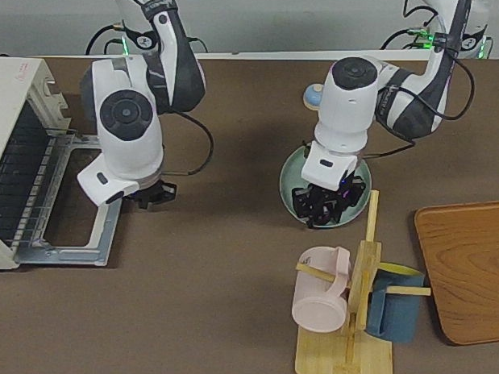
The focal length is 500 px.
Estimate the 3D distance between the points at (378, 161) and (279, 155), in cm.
21.5
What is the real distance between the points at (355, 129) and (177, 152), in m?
0.476
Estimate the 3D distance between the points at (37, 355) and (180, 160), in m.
0.438
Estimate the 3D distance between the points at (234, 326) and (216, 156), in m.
0.375
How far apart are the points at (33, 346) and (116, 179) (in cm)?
34.4
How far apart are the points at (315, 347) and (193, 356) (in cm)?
20.6
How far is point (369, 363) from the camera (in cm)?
82.0
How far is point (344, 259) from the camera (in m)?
0.702
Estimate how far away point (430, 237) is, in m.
0.957
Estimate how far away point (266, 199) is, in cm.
101.1
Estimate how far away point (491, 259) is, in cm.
93.4
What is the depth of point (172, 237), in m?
0.960
